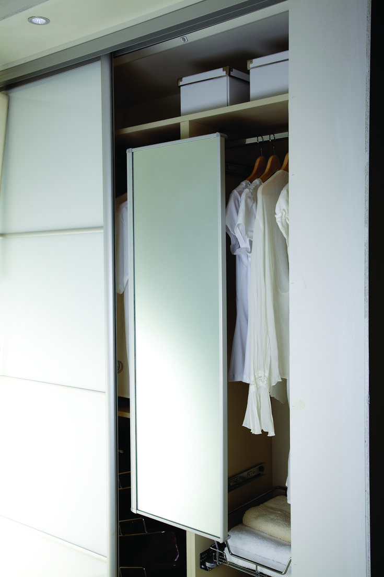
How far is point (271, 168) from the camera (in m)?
1.859
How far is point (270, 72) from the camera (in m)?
1.711
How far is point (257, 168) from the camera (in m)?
1.899
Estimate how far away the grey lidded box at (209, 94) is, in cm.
186.9
